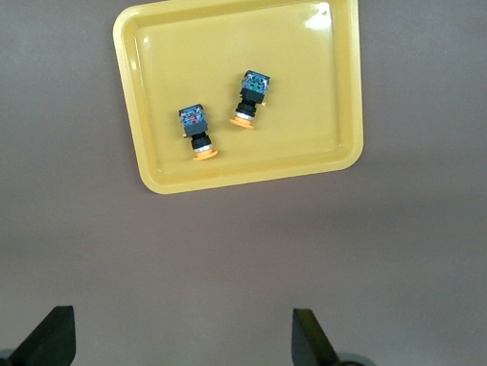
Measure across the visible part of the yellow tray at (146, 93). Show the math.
Physical span ≈ 33.4 cm
Edge pixels: (125, 103), (360, 69)
Span in the image = √((360 - 125)² + (103 - 69)²) = 237 px
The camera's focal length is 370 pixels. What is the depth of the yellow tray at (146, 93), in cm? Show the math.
Depth = focal length × physical span / span in the image = 370 × 33.4 / 237 = 52.1 cm
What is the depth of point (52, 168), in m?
0.573
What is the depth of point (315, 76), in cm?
54.3
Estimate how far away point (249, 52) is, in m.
0.534
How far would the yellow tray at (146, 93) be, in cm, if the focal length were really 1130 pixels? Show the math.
Depth = focal length × physical span / span in the image = 1130 × 33.4 / 237 = 159.2 cm
